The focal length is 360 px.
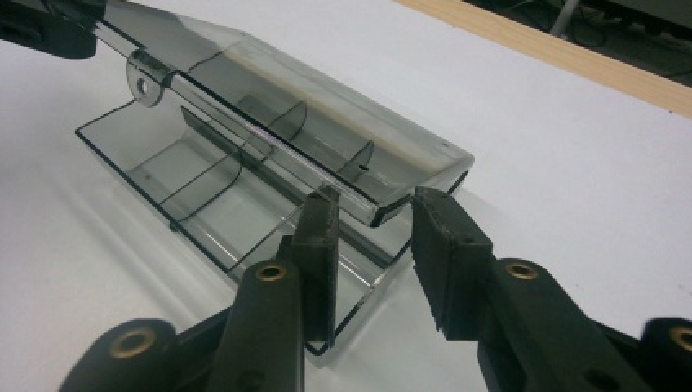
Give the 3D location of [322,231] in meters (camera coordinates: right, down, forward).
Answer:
(-0.005, 0.008, 0.080)

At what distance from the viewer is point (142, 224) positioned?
0.214 meters

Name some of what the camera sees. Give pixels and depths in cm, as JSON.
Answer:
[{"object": "compartmented tray", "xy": [204, 203], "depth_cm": 22.3}]

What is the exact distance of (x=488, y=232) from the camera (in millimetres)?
219

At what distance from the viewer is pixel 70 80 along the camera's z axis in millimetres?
288

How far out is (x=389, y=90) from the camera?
296 mm

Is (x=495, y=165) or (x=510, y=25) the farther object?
(x=510, y=25)

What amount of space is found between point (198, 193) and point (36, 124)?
0.476 ft

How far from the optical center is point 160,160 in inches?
9.54

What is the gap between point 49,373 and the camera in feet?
0.543

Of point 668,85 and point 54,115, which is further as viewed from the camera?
point 668,85

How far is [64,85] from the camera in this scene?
0.934 ft

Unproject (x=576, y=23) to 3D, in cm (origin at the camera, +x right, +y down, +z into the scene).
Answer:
(100.2, -74.2, 152.2)

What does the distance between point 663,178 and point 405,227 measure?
0.631 feet

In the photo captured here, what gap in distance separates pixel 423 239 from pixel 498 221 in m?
0.156

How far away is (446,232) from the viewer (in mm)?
76

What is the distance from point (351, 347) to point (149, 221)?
142 millimetres

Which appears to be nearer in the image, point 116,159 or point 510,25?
point 116,159
